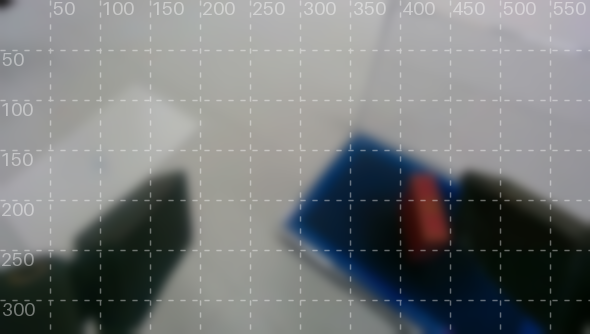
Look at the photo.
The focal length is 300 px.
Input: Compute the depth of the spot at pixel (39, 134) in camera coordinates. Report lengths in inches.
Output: Approx. 11.1 inches
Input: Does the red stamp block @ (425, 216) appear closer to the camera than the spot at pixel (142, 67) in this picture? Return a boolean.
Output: True
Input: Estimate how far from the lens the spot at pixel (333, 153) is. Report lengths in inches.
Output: Approx. 8.8 inches
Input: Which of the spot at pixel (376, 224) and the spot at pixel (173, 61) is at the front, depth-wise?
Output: The spot at pixel (376, 224)
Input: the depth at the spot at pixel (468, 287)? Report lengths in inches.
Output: Approx. 6.0 inches
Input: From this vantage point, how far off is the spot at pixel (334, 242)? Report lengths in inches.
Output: Approx. 6.8 inches
